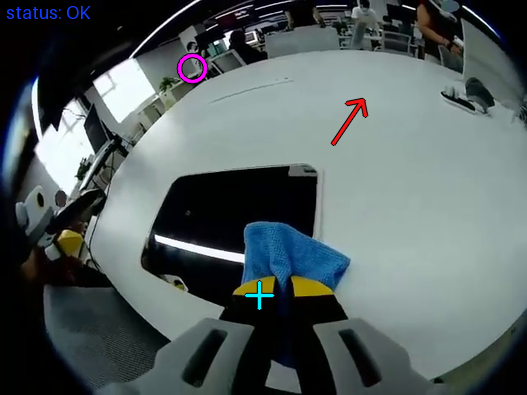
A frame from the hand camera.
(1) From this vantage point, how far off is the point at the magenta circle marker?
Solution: About 142.9 inches.
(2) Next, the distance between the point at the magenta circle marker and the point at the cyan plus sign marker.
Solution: About 230.2 inches.
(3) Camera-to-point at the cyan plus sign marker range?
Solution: About 3.1 inches.
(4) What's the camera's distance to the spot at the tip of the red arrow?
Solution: About 10.1 inches.
